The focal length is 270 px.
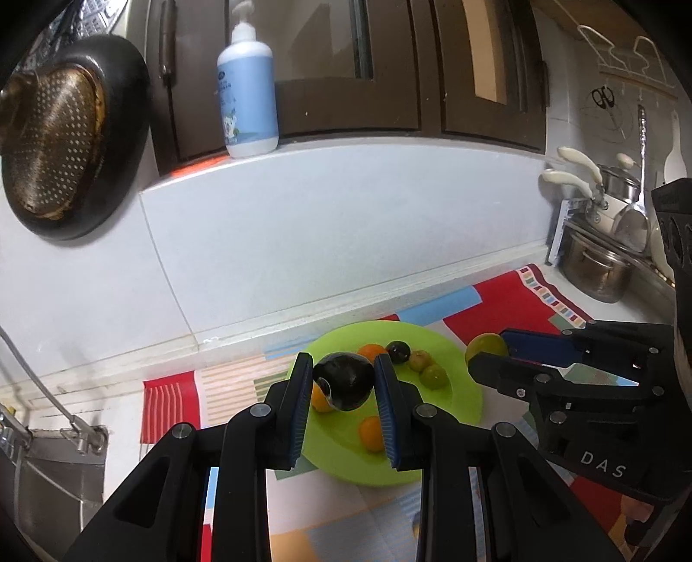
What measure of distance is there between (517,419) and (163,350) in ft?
1.457

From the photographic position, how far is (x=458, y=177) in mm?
319

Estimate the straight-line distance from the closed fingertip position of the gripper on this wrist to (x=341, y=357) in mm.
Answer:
16

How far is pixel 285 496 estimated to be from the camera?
19.0 centimetres

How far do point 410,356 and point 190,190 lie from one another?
11.81 inches

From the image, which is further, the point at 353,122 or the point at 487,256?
the point at 487,256

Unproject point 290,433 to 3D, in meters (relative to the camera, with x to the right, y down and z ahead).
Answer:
(-0.016, 0.043, 0.072)

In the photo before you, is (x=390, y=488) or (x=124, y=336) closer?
(x=390, y=488)

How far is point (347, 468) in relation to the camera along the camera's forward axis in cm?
20.0

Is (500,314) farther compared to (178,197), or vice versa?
(500,314)

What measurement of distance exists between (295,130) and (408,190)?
16.0cm

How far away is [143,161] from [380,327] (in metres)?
0.355

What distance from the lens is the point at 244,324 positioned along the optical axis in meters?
0.319

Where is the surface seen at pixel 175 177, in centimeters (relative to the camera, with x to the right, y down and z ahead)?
(-16.9, -11.7, 21.1)

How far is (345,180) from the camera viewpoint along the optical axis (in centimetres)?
27.2

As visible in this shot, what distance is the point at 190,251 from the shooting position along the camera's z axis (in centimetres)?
24.8

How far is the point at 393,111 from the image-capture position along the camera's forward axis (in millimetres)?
306

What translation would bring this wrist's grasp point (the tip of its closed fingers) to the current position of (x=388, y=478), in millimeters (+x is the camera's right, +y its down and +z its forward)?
(40, 126, 57)

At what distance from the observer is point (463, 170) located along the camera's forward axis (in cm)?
31.6

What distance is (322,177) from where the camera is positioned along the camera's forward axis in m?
0.262

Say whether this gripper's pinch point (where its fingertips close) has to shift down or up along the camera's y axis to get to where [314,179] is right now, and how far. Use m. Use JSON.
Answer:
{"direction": "up", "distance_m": 0.154}

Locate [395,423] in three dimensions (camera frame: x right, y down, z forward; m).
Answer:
(0.016, 0.040, 0.073)

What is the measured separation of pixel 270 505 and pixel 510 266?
1.756 feet

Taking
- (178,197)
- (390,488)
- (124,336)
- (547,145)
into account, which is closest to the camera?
(390,488)

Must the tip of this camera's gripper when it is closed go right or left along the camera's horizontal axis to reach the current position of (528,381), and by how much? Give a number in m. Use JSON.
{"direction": "right", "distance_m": 0.084}

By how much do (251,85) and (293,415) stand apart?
275 mm

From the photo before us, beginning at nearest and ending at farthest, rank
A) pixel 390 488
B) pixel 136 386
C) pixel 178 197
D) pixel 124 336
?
pixel 390 488 < pixel 178 197 < pixel 124 336 < pixel 136 386
